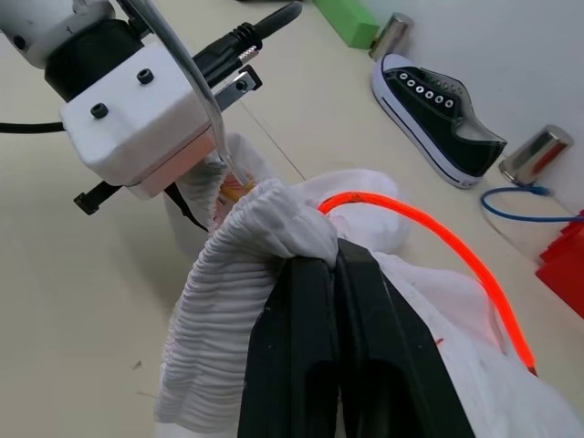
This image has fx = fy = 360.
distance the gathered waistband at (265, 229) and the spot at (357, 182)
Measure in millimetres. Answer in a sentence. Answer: I'd say 296 mm.
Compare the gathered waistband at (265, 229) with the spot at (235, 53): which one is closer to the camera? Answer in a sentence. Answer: The gathered waistband at (265, 229) sits closer.
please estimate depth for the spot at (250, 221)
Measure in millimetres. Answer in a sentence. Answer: The depth is 75 mm.
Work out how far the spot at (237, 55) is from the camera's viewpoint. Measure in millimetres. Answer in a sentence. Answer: The camera is 157 mm from the spot at (237, 55).
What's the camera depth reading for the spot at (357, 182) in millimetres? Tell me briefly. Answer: 360 mm.
